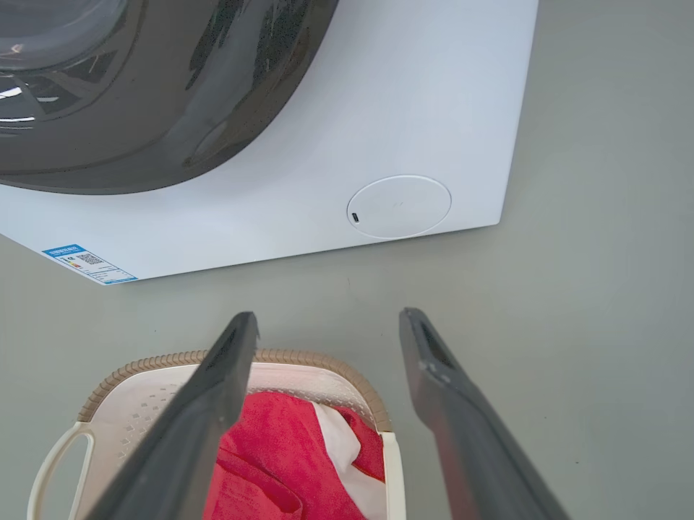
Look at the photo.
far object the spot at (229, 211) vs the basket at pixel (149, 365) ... spot at (229, 211)
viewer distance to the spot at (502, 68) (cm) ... 22.7
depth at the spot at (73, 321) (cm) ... 55.3
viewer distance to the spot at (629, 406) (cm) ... 31.6
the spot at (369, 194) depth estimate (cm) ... 33.4
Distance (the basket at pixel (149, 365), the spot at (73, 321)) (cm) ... 37.1
